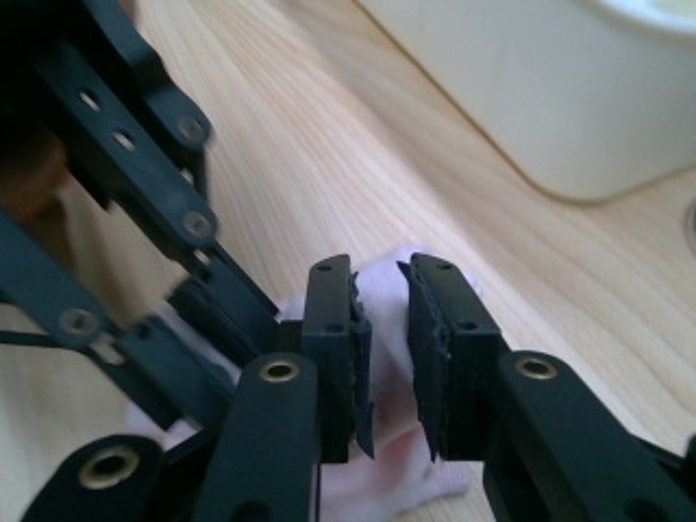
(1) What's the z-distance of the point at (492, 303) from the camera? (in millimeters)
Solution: 165 mm.
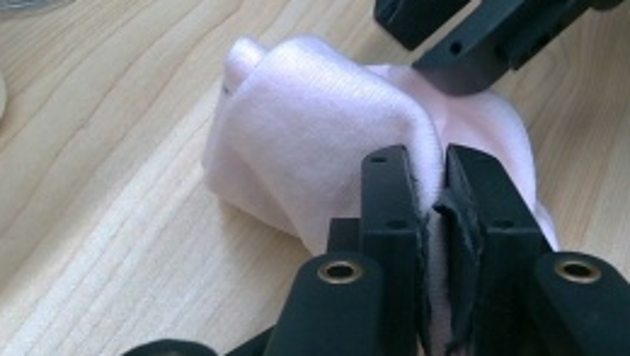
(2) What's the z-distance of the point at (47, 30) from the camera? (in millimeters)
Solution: 201 mm.
